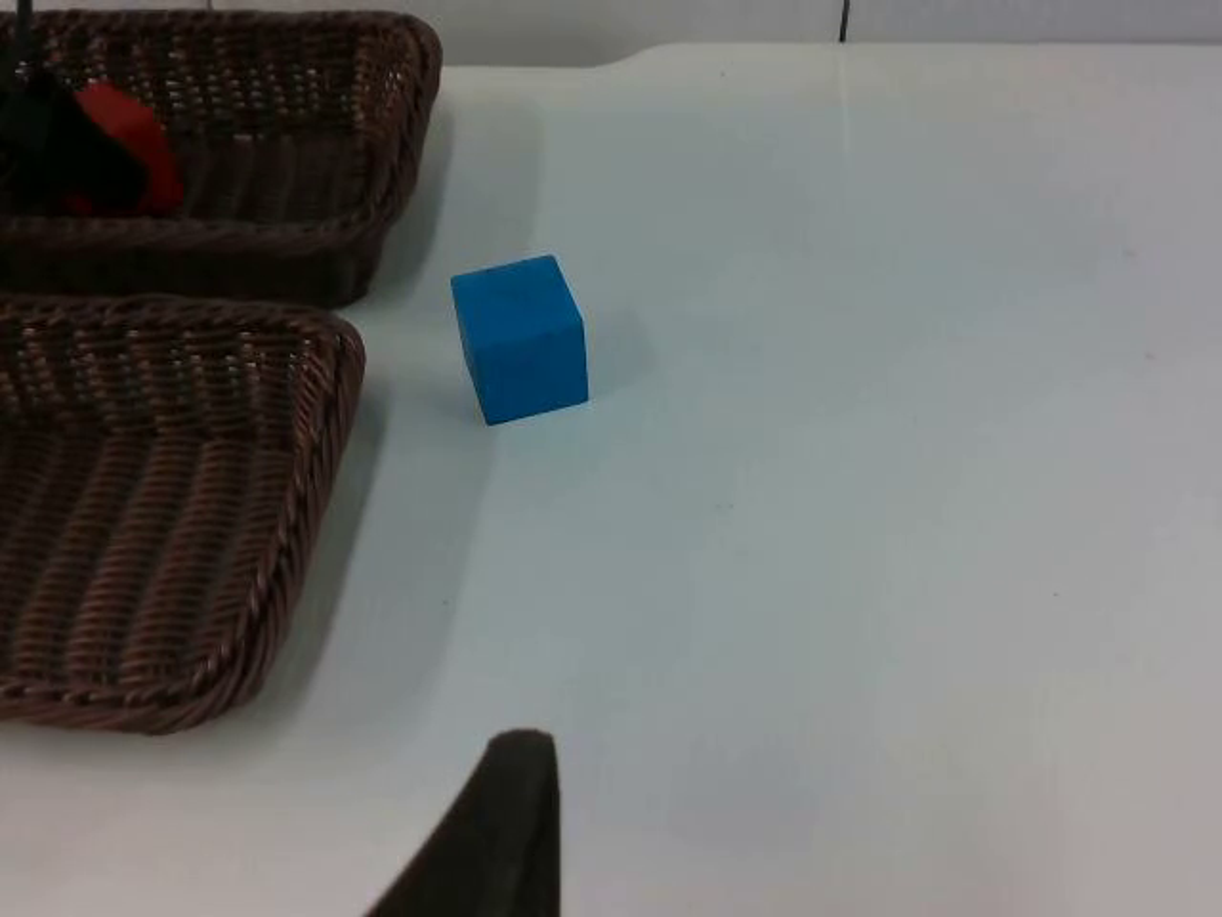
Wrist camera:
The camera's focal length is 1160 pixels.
[request] Looking at the blue cube seen at <520, 339>, how wide is it? [inches] Number only.
[reply] 2
[request] How much distance separates the camera from the blue cube seen at <520, 339>? [inches] Number only.
[reply] 19
[request] I want to know how far the blue cube seen at <520, 339> is from the red cube seen at <132, 128>. [inches] Number only.
[reply] 9
[request] In this picture, how far from the camera is the red cube seen at <132, 128>? [inches] Number only.
[reply] 22
